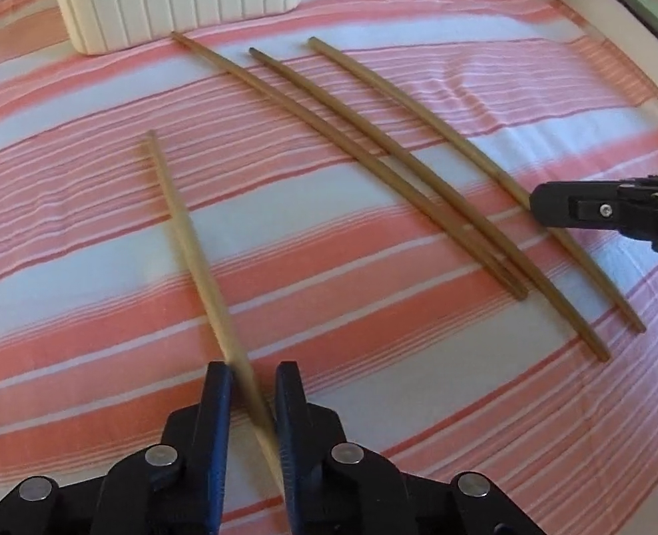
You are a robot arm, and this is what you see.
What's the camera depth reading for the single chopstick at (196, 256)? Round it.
14 cm

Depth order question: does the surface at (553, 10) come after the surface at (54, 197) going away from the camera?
Yes

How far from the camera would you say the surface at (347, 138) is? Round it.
18 cm

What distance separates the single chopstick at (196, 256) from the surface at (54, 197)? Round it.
7 cm

